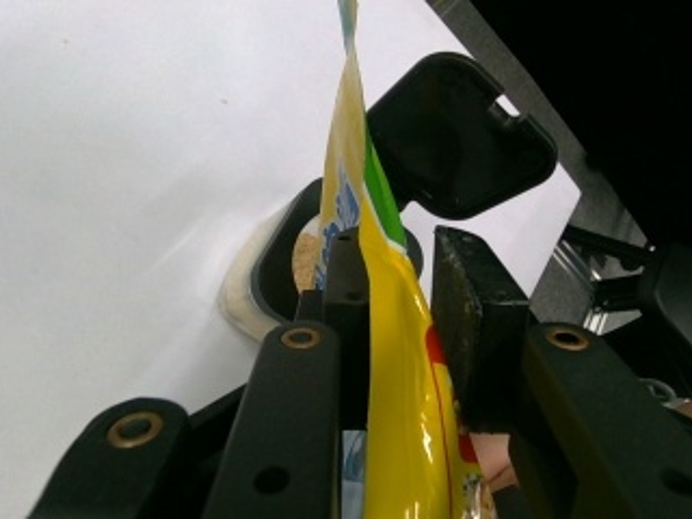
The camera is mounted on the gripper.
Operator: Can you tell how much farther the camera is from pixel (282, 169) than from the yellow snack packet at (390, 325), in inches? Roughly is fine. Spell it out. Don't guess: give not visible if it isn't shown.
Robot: Nine inches.
